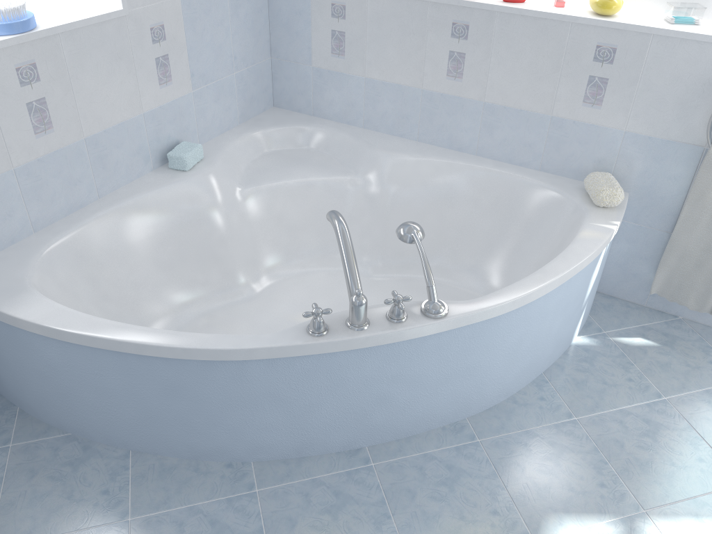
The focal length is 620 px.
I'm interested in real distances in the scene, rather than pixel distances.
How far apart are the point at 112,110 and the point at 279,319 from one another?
0.90 m

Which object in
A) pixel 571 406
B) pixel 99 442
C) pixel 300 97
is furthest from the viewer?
pixel 300 97

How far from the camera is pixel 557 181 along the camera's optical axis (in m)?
2.27

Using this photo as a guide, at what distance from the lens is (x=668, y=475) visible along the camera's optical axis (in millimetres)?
1764

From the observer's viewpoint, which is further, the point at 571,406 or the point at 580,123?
the point at 580,123

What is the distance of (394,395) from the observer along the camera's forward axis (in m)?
1.72

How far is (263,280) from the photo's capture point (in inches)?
94.6

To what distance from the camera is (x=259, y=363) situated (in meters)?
1.55

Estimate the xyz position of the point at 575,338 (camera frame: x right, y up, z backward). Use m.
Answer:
(0.79, -0.26, -2.23)

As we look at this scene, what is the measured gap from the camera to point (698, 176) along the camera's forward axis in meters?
2.00

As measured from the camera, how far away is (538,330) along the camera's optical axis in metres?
1.89

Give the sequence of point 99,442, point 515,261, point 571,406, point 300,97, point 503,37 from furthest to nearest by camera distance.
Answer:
point 300,97
point 515,261
point 503,37
point 571,406
point 99,442

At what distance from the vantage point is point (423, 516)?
1.64m

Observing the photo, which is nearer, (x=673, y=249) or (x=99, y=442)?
(x=99, y=442)

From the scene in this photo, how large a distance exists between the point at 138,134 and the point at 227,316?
71cm

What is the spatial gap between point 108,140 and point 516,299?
1397 mm

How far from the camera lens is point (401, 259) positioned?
248cm

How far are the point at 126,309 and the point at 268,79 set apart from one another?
4.01 feet

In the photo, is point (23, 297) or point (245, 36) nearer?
point (23, 297)

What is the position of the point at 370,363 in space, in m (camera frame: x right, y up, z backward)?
(0.04, -0.25, -1.62)

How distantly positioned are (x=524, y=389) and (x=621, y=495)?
0.43 metres

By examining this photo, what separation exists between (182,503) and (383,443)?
0.58m

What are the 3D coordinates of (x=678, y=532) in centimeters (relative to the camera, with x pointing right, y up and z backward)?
(85, -70, -162)
